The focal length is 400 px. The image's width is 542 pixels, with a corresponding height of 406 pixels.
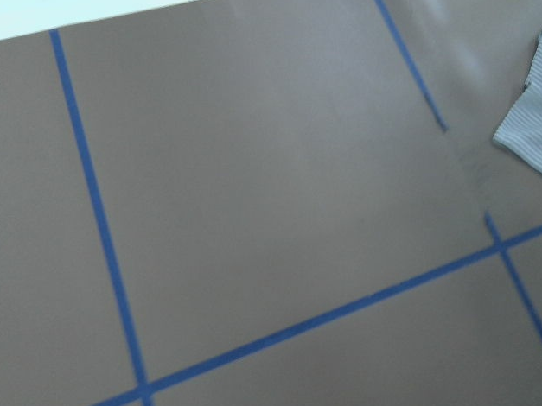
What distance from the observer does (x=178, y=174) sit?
1.398 ft

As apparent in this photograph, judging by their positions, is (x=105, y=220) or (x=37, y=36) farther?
(x=37, y=36)

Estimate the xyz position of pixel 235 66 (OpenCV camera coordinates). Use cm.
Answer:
(-4.2, -16.0, 47.4)

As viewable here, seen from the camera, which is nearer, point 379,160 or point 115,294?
point 115,294

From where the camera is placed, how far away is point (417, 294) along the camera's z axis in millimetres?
425

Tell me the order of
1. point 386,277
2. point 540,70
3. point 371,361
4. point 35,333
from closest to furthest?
point 35,333, point 371,361, point 386,277, point 540,70

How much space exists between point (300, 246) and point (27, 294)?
26.6 cm

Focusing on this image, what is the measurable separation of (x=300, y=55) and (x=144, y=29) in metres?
0.185

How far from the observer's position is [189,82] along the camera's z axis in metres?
0.459

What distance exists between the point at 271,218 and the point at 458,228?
21.3 centimetres

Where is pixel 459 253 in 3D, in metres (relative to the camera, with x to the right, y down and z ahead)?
(0.209, 0.056, 0.445)

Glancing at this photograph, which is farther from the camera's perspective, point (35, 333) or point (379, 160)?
point (379, 160)

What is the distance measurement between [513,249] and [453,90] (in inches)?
8.18

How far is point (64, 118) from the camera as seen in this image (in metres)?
0.426

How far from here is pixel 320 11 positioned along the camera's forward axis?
51.4cm

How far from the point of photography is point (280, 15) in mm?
503

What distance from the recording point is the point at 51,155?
16.26 inches

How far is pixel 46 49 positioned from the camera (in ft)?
1.459

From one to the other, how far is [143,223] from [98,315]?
0.316 feet

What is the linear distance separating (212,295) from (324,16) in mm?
371

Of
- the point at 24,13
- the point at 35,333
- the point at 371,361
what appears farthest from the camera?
the point at 24,13

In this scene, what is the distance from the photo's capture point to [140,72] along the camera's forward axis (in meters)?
0.453

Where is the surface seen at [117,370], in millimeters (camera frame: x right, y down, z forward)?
(-140, 153, 365)
